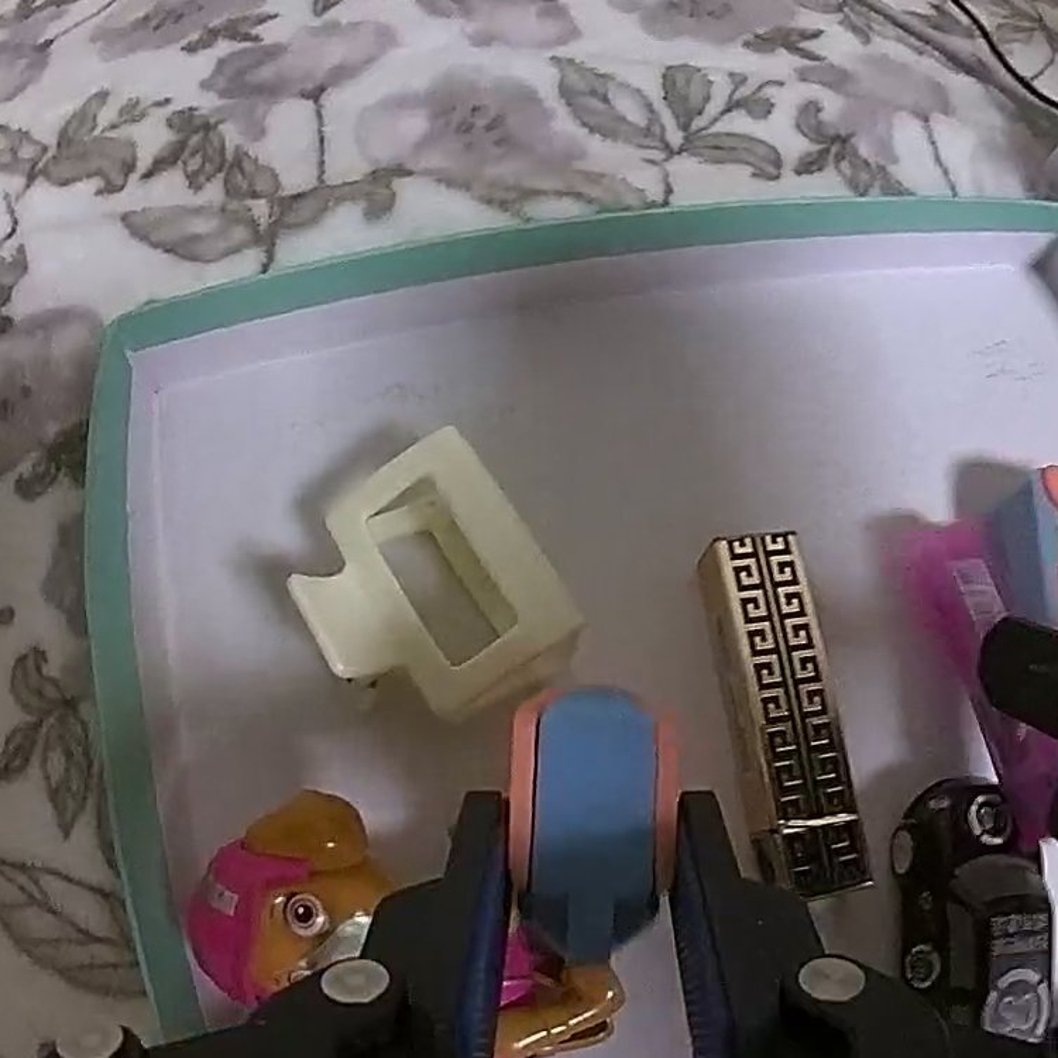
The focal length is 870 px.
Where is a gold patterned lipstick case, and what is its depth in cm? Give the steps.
Pixel: (780, 715)
Edges: (746, 534), (821, 897)
Apparent size = sqrt((821 - 746)^2 + (897 - 534)^2) = 371 px
Physical size: about 7.9 cm
Depth = focal length * physical size / apparent size = 870 * 7.9 / 371 = 18.5 cm
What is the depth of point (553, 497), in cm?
20.4
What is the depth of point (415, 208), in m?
0.22
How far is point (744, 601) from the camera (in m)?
0.18
